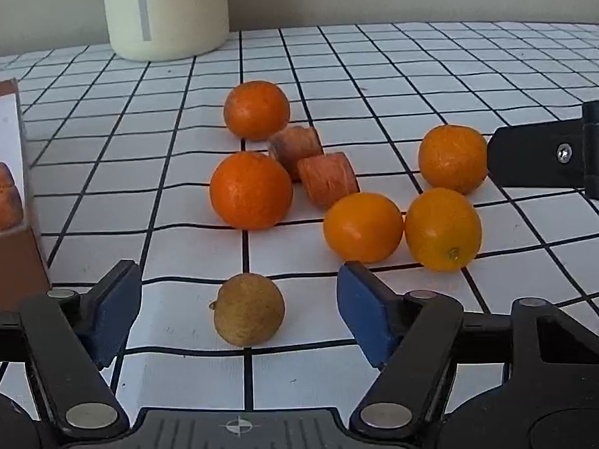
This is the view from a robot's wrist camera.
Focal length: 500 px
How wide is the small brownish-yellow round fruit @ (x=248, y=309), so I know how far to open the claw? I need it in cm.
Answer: About 2.5 cm, judging by the image.
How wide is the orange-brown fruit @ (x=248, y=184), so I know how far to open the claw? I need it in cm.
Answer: About 3.9 cm, judging by the image.
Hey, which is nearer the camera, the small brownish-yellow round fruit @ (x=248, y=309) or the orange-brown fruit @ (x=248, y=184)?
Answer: The small brownish-yellow round fruit is the nearer one.
